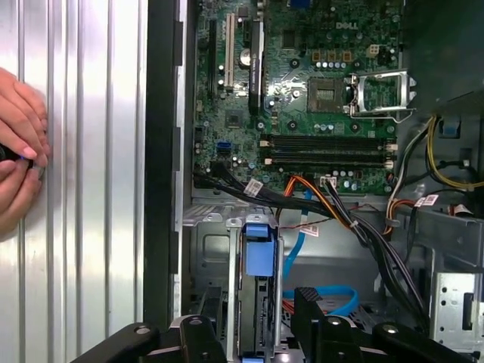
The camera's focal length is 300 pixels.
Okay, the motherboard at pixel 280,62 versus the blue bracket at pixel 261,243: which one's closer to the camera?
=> The blue bracket.
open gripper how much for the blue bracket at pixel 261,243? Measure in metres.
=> 0.022 metres.
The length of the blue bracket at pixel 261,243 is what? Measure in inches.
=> 1.6 inches.
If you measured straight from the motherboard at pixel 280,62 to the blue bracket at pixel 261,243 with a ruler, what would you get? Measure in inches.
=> 9.3 inches.
